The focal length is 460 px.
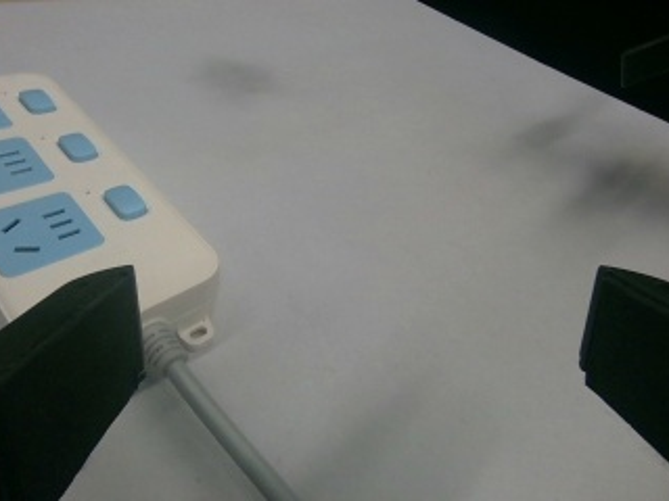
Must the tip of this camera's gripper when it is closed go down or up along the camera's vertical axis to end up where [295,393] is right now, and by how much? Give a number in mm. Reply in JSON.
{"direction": "down", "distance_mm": 48}

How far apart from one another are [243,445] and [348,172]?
0.19m

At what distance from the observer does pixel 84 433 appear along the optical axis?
0.226 ft

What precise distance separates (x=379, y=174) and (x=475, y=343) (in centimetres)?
12.9

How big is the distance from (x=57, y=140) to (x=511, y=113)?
0.36 metres

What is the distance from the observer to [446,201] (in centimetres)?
29.2

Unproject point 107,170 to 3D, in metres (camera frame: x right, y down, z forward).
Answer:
(-0.100, -0.035, 0.195)

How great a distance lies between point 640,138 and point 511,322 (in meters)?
0.33

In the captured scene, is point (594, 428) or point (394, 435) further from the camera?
point (594, 428)

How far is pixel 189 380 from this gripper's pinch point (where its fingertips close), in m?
0.07

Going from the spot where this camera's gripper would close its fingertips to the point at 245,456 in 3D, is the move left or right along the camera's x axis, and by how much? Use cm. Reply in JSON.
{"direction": "left", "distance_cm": 3.3}

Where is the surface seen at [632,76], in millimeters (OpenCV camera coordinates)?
(205, -120, 317)

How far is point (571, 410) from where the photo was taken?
0.20 metres

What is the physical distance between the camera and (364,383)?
18.6 centimetres

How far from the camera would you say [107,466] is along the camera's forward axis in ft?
0.47

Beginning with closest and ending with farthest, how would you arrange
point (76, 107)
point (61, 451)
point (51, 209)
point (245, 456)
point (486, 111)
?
point (61, 451)
point (245, 456)
point (51, 209)
point (76, 107)
point (486, 111)

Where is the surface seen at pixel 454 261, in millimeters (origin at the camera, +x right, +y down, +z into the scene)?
(66, 6, 253)

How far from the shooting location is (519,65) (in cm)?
51.4

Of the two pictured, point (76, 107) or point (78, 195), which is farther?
point (76, 107)

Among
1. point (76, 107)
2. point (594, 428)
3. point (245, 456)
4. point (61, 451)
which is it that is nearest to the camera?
point (61, 451)

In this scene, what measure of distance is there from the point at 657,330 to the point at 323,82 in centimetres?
33.6

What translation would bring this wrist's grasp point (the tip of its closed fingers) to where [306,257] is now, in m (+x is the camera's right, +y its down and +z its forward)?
(-0.020, -0.004, 0.114)

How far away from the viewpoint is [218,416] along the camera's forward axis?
145 mm

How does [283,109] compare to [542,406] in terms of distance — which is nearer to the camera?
[542,406]

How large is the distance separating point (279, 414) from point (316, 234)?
0.10 metres

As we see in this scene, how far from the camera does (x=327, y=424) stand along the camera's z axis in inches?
6.69

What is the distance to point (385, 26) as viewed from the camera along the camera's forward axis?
1.643ft
